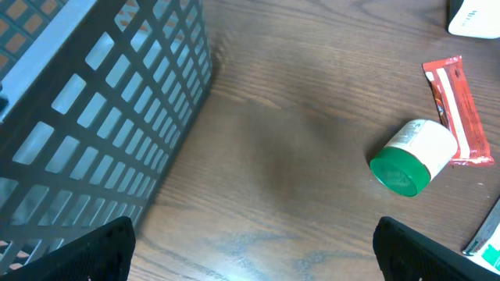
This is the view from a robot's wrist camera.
The distance from the camera to the green cap is 29.8 cm.
For the fingers to line up with the green cap, the hand should shift 17.4 cm to the right.
